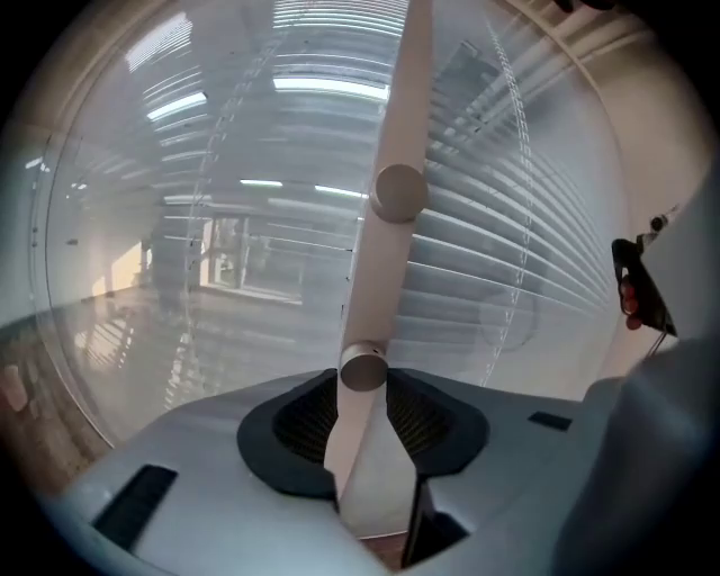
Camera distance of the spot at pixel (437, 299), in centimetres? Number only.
13.2
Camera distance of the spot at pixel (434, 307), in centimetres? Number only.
13.2
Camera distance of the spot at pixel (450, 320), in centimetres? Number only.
13.6
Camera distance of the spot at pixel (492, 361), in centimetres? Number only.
15.1
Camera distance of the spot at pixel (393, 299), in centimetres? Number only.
10.5
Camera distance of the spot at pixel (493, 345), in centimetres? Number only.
14.7
